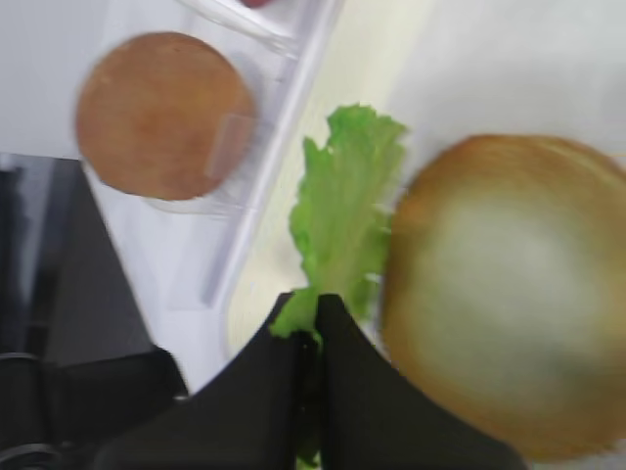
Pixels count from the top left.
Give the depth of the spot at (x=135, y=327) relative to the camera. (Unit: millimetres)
around 459 millimetres

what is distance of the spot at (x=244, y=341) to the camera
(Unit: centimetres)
around 26.7 centimetres

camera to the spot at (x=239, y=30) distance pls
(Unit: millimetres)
around 315 millimetres

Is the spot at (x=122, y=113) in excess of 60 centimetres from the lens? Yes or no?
no

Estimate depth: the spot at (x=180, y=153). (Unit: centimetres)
around 27.2 centimetres

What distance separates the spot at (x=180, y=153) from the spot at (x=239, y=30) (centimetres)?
around 9.9 centimetres

